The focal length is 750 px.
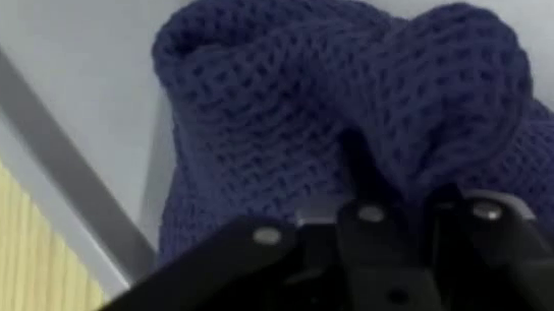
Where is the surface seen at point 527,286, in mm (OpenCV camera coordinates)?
(34, 18, 103)

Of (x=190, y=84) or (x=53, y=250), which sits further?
(x=53, y=250)

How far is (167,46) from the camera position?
177mm

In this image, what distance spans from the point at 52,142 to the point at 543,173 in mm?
177

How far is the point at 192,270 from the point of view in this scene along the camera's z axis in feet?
0.371

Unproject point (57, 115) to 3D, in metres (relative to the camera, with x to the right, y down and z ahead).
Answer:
(-0.082, -0.015, 0.275)

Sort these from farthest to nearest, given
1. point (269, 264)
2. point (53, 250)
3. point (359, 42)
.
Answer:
point (53, 250) > point (359, 42) > point (269, 264)

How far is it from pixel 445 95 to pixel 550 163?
0.149 ft

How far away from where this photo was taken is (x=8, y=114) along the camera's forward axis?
0.861 ft

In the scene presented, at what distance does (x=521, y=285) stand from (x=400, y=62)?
0.171 ft

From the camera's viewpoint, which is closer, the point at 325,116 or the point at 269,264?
the point at 269,264

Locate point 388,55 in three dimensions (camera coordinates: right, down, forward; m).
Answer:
(0.021, -0.019, 0.144)

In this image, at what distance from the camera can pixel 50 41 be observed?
0.269 meters

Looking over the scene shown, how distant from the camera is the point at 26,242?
0.295m

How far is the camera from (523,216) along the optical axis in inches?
5.18

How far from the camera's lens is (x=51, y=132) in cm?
27.3

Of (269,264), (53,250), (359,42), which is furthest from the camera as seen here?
(53,250)

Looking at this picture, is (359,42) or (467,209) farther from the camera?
(359,42)

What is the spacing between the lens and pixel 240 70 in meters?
0.163

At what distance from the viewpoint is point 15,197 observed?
0.289 meters

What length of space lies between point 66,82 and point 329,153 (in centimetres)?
14.8
